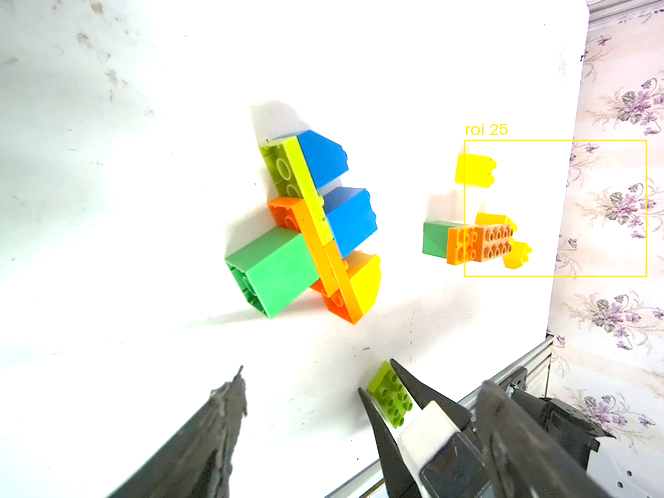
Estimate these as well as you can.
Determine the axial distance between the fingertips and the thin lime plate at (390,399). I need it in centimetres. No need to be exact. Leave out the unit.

12

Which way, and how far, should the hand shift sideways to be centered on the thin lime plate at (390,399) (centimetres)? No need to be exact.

3 to the right

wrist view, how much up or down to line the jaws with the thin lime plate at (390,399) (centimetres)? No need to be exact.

18 down

